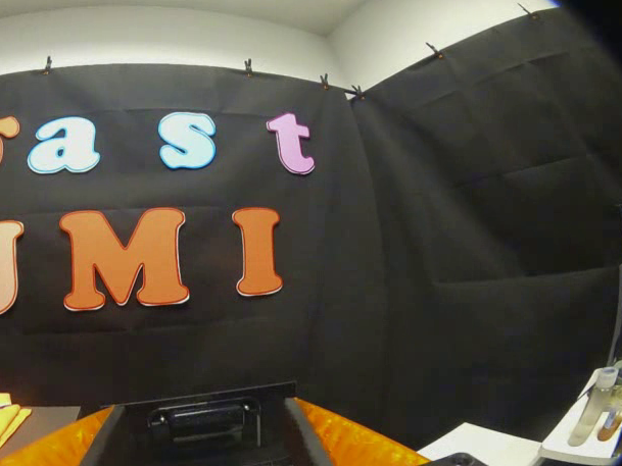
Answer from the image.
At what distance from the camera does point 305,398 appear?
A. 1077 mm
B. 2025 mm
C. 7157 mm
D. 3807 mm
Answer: A
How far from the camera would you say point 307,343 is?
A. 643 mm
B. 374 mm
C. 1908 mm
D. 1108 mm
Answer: D
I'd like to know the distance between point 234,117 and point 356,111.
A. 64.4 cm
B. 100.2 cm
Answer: A
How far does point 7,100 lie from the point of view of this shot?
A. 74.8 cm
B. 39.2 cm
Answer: A
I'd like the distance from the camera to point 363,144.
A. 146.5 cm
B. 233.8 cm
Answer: A
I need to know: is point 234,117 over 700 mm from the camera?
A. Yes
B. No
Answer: A
